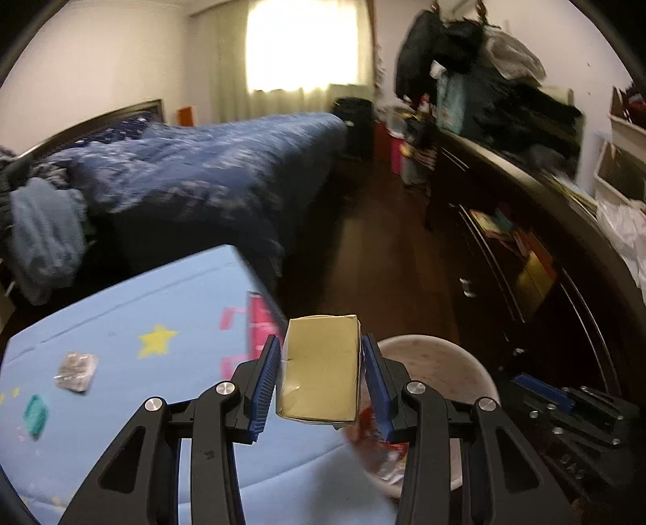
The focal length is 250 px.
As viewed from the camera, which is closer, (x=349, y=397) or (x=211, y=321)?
(x=349, y=397)

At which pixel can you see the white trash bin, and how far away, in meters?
(452,360), 0.307 meters

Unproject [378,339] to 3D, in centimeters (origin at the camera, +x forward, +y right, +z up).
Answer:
(82.6, 20.9, -21.5)

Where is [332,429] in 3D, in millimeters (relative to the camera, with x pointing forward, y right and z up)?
(163, 11, -116)

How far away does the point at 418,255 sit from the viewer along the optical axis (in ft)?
3.927

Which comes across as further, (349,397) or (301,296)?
(301,296)

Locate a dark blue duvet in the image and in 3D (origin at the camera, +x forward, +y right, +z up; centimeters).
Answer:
[194,178], at (49.9, -29.4, 23.5)

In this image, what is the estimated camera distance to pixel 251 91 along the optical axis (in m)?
2.390

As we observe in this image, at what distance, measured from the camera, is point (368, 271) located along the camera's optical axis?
110.6 cm

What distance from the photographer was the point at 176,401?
17.4 centimetres

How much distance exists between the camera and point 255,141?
632mm

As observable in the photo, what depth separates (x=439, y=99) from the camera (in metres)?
0.886

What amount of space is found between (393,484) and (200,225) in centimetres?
67.4

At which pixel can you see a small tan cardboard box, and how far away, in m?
(319, 372), 0.098 m

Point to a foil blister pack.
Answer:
[77, 372]

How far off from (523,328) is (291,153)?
78.8 cm

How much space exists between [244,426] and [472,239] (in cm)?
85.5

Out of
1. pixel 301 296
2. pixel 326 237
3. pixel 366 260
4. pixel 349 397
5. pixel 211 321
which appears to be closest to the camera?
pixel 349 397

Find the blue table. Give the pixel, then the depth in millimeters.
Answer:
(141,307), 262 millimeters

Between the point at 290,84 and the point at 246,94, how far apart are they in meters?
0.595

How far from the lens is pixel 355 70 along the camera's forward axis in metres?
2.066

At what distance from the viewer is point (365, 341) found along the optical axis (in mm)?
106

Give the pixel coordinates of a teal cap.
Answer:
[35, 410]
